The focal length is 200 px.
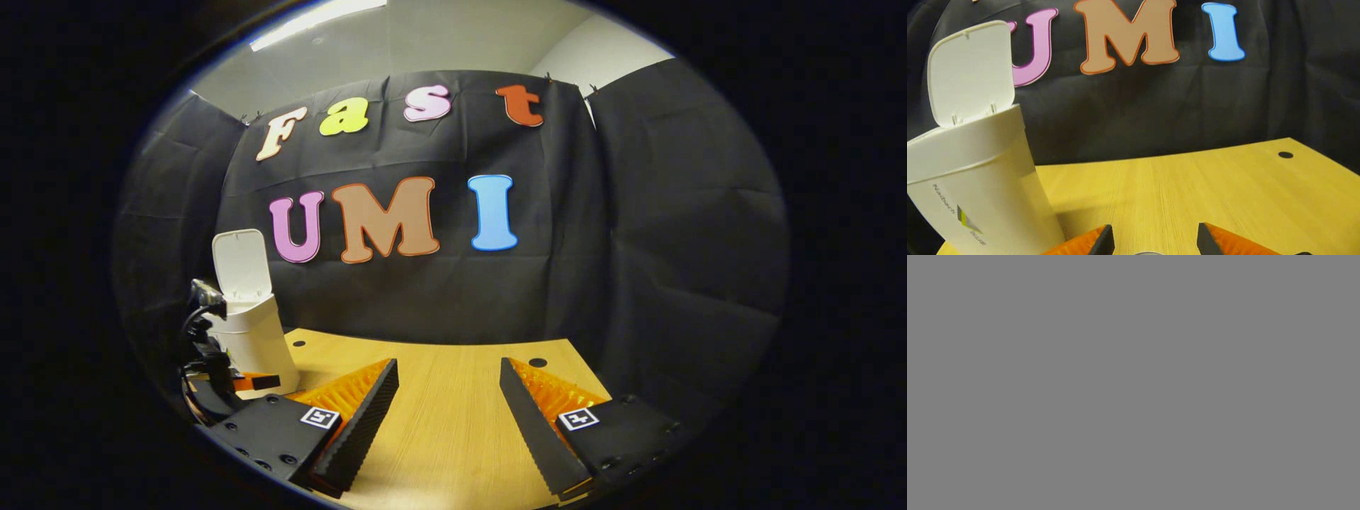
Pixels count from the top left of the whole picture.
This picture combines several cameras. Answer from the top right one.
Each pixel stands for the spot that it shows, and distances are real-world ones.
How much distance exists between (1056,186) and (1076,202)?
0.389 ft

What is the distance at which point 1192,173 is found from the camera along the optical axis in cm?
49.7

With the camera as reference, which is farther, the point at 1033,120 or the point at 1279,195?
the point at 1033,120

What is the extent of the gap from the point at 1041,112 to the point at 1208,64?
59.6 cm

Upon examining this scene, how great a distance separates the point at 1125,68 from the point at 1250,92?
1.477 feet

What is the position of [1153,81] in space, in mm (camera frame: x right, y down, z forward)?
(60, -168, 598)

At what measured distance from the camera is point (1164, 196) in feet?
1.348

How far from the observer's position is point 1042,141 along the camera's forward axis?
65.2cm

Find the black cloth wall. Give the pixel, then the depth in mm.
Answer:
(1155, 97), 614 mm

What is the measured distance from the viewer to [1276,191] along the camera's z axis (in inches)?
12.94

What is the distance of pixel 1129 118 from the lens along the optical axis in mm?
635

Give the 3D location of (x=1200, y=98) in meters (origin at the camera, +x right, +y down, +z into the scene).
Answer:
(0.223, -0.113, 0.613)

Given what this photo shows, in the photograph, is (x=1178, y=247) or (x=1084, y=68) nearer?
(x=1178, y=247)

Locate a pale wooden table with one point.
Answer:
[1228,189]

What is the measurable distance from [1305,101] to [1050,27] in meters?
1.050

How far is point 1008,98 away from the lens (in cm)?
29.8

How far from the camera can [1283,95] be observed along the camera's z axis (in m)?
0.585

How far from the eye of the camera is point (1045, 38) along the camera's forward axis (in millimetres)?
533

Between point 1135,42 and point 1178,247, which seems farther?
point 1135,42
